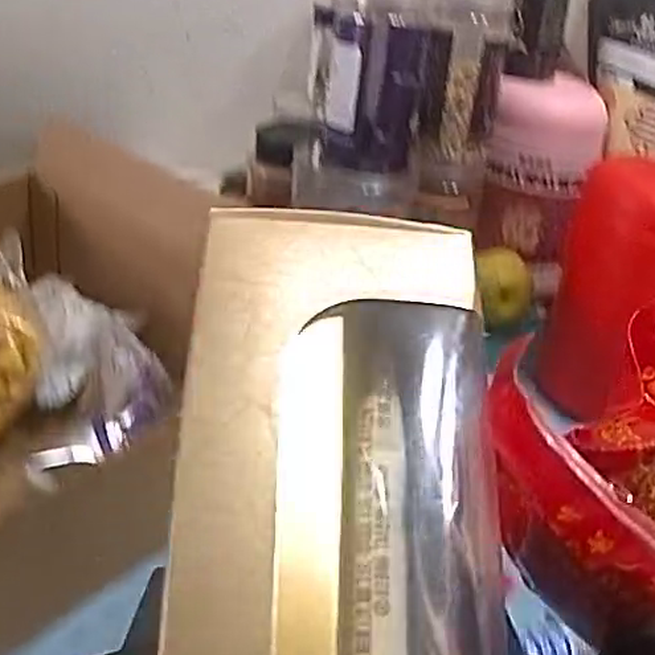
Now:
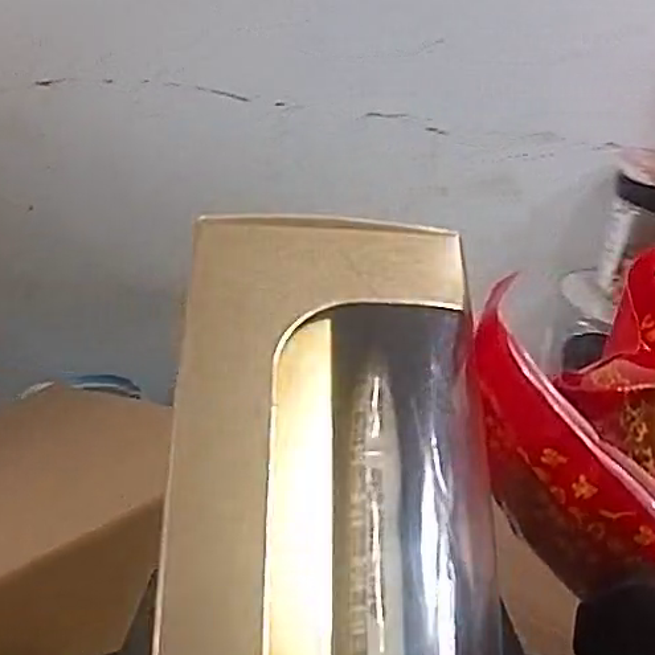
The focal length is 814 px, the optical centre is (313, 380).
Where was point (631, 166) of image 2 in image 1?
[327, 0]
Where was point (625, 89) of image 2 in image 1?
out of view
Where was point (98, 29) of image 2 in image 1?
out of view
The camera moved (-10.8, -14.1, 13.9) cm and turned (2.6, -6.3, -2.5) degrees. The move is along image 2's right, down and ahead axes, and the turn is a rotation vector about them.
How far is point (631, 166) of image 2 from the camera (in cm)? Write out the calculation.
In image 1: (327, 0)
Lens distortion: too large to triangulate
Estimated depth ≈ 45.2 cm
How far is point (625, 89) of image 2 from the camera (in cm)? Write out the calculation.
In image 1: out of view, so can't triangulate
Estimated depth ≈ 46.0 cm
